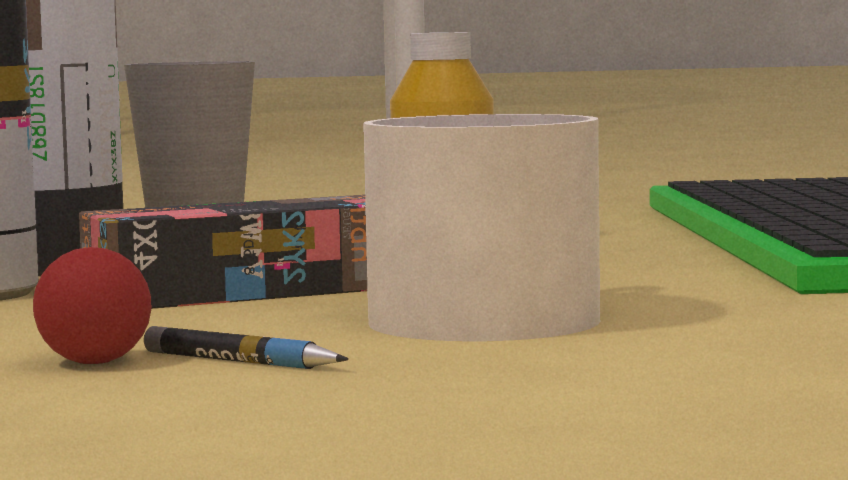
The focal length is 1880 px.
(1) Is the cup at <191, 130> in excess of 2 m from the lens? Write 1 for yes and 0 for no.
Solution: 0
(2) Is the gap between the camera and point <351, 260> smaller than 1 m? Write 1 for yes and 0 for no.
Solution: 1
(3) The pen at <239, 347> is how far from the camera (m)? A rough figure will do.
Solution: About 0.64 m
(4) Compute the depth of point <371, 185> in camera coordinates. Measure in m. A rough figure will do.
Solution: About 0.69 m
